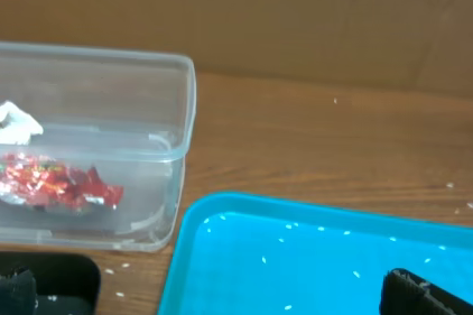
If you want to line up with the white tissue seen at (2, 124), is it a left or a right move?
Answer: left
How far away from the fingertips is the red wrapper? No need to be exact. Spell it out.
Answer: twenty-three centimetres
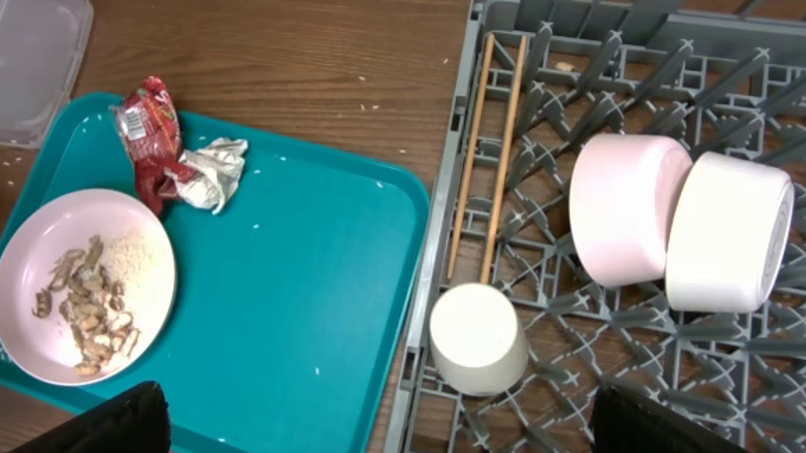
If you want to line up with the grey dish rack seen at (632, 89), is it a left or a right move?
Answer: right
How far away from the fingertips is the red wrapper? No need to be exact. Spell it out.
Answer: forty-four centimetres
